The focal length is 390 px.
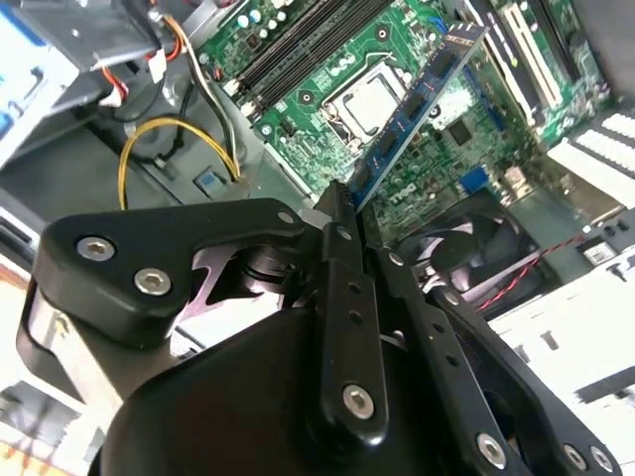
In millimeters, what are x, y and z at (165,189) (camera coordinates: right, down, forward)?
(-144, -43, 374)

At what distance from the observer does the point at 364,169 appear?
16.8 cm

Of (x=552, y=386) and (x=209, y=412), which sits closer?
(x=209, y=412)

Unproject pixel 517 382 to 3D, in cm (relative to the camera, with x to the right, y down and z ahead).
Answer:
(4.9, 3.6, 9.5)

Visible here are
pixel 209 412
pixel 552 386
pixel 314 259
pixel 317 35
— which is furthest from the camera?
pixel 552 386

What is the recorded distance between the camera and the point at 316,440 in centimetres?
6.3

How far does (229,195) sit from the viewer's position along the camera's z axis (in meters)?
0.319

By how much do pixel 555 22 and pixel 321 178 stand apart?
21.3 cm

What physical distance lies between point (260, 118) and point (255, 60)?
45mm

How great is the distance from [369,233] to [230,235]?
0.060 meters

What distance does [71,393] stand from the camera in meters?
0.082

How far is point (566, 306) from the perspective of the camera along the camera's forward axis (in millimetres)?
226

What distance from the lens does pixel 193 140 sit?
0.348 metres

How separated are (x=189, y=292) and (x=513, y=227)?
23.6 centimetres

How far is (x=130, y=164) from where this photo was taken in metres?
0.352

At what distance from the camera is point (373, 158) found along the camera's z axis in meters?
0.166

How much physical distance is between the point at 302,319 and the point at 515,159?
0.316 metres

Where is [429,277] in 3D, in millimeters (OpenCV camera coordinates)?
(82, 31, 288)

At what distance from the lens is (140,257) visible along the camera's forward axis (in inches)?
3.09

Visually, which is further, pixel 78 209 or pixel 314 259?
pixel 78 209

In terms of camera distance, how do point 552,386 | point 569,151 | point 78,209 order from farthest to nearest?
1. point 552,386
2. point 569,151
3. point 78,209

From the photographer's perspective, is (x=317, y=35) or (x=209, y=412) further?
(x=317, y=35)

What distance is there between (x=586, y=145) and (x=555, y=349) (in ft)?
0.912
